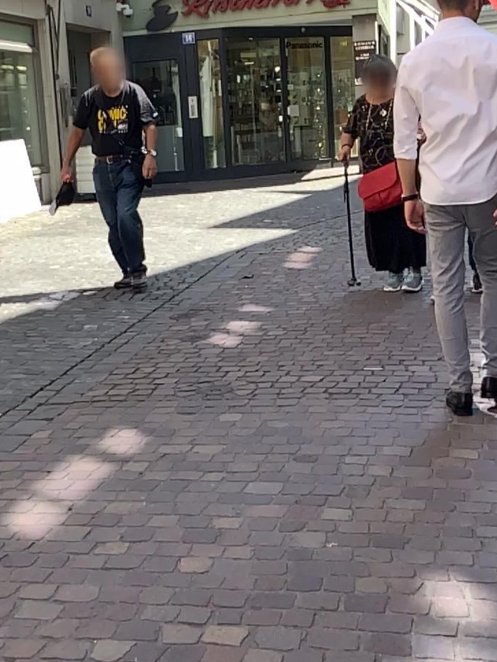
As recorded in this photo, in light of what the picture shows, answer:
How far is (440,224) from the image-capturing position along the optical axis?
462 centimetres

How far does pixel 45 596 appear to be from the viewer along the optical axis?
3.13m

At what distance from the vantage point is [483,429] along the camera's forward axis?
4464 mm

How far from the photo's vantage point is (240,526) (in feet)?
11.7

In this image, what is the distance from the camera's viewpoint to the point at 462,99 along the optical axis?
4437 millimetres

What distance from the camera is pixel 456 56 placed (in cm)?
443

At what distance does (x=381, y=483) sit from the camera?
392cm
